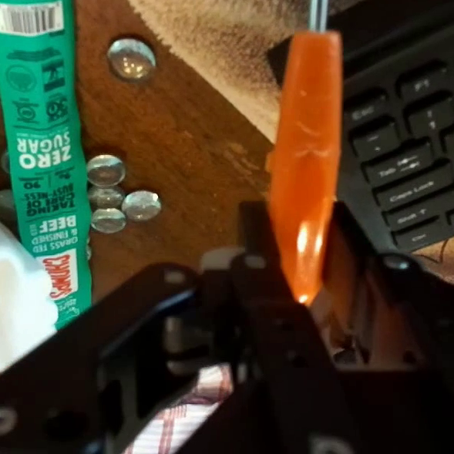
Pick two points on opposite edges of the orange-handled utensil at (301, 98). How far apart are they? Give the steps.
Real span ≈ 1.6 cm
Endpoints: (280, 96), (342, 103)
Span in pixels = sqrt((342 - 280)^2 + (103 - 96)^2) = 62 px
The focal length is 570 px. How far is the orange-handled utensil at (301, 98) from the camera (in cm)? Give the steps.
Distance = focal length * real span / span in pixels = 570 * 1.6 / 62 = 14.7 cm
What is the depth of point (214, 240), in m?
0.319
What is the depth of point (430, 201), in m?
0.226
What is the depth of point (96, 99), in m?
0.234
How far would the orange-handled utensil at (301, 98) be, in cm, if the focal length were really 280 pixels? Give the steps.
Distance = focal length * real span / span in pixels = 280 * 1.6 / 62 = 7.2 cm
